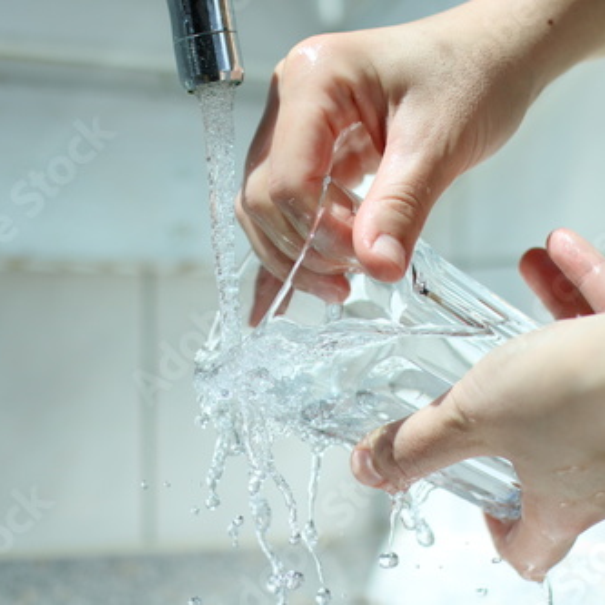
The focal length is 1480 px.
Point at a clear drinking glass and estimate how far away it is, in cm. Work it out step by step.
Position in the image: (380, 358)
Endpoints: (242, 304), (515, 475)
Size in pixels = sqrt((515 - 242)**2 + (475 - 304)**2) = 322 px
Physical size ~ 12.5 cm
Depth = focal length * physical size / size in pixels = 1480 * 12.5 / 322 = 57.5 cm
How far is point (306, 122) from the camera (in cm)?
58.4
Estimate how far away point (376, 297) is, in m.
0.589
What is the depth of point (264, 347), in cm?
56.4
